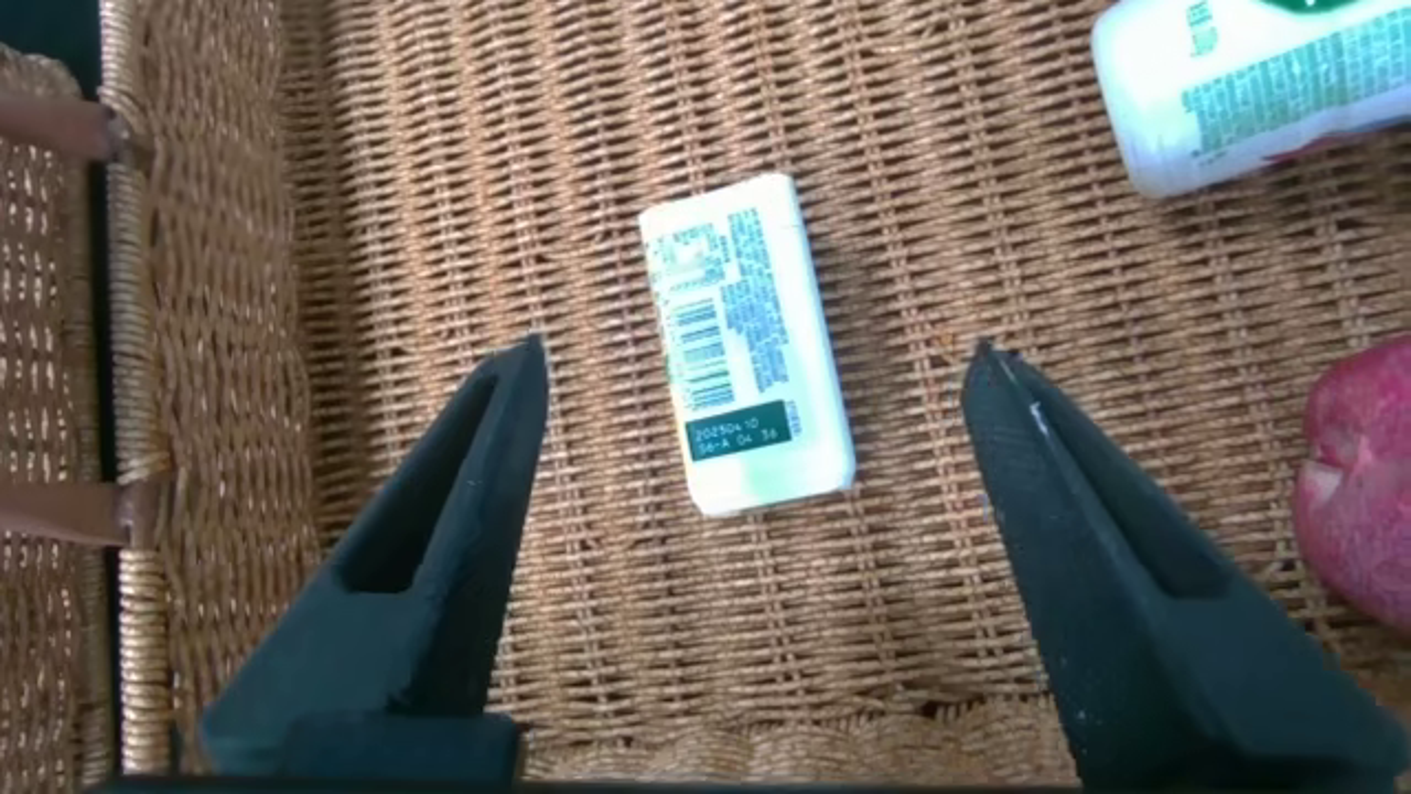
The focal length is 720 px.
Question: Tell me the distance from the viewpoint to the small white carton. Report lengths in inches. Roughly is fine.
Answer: 7 in

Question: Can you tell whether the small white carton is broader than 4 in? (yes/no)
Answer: no

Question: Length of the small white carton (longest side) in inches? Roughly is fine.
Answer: 3 in

